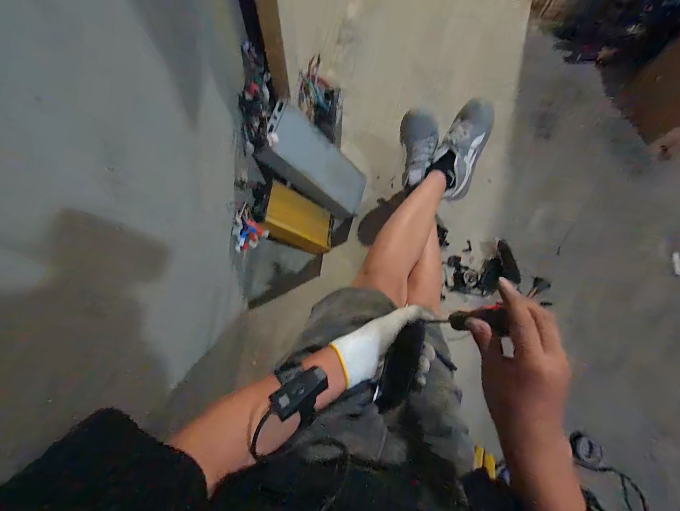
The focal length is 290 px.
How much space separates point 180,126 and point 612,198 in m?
1.06

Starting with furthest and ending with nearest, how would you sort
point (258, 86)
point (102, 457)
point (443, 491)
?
point (258, 86) > point (443, 491) > point (102, 457)

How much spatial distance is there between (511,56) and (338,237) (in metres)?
0.99

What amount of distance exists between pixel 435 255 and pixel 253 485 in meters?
0.56

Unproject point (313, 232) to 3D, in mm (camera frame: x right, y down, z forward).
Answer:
(-70, -61, 783)

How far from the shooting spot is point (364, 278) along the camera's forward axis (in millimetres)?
582

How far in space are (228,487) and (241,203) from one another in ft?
1.57

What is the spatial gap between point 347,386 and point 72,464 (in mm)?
287

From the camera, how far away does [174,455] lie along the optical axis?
0.30 meters

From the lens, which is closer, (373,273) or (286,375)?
(286,375)

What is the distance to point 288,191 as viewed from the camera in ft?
2.40

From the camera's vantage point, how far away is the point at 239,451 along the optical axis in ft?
1.08

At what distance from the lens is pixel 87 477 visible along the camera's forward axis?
0.792ft

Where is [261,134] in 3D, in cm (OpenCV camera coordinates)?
(-16.8, -26.0, 62.6)

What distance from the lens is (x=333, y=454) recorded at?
1.170 feet

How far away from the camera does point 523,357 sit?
0.27 m

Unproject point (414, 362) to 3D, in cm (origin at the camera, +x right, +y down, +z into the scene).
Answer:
(11.8, 16.9, 46.1)

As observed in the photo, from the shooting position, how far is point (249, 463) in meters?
0.33

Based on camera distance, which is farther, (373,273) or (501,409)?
(373,273)

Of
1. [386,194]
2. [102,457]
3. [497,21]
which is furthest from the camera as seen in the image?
[497,21]

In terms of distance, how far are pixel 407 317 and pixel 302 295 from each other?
16.18 inches

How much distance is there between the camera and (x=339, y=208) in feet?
2.72

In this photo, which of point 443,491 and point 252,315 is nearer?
point 443,491
